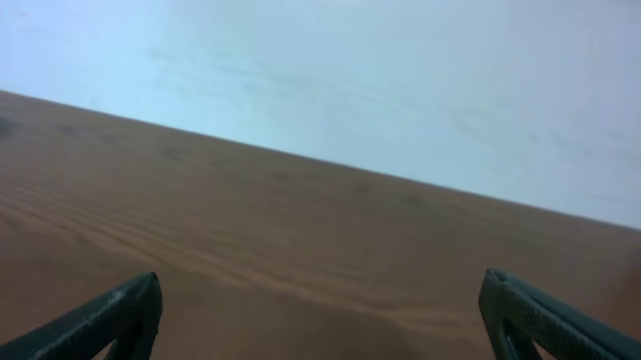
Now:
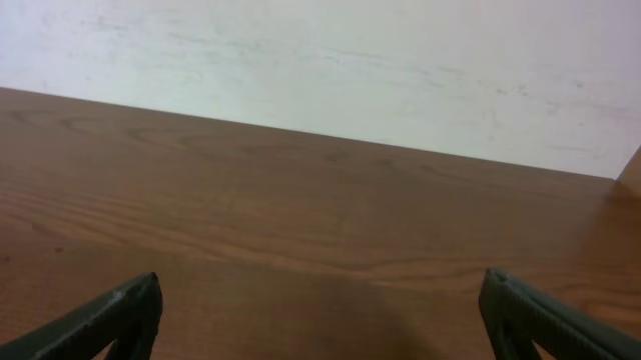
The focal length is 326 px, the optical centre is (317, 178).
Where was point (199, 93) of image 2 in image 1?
[237, 120]
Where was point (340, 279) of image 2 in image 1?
[362, 316]
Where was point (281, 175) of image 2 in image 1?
[310, 205]
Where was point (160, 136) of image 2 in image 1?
[198, 158]
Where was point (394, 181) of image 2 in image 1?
[421, 219]
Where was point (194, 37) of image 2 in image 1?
[238, 68]
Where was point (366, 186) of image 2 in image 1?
[392, 222]
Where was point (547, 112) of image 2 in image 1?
[584, 160]
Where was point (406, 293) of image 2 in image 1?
[429, 338]
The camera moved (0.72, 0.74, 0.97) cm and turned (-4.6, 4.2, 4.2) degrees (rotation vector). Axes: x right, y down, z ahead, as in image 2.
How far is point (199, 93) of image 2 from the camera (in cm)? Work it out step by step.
In image 1: (237, 120)
Lens distortion: small
Without the rotation = (237, 120) rotated by (4.6, -4.2, -4.2) degrees = (204, 98)
Shift in x = 204 − 199 = 5 px, too small to triangulate
Depth ≈ 57.8 cm
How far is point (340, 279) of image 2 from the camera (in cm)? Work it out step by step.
In image 1: (362, 316)
Lens distortion: small
Without the rotation = (362, 316) rotated by (4.6, -4.2, -4.2) degrees = (346, 282)
Shift in x = 346 − 340 = 6 px, too small to triangulate
Depth ≈ 31.7 cm
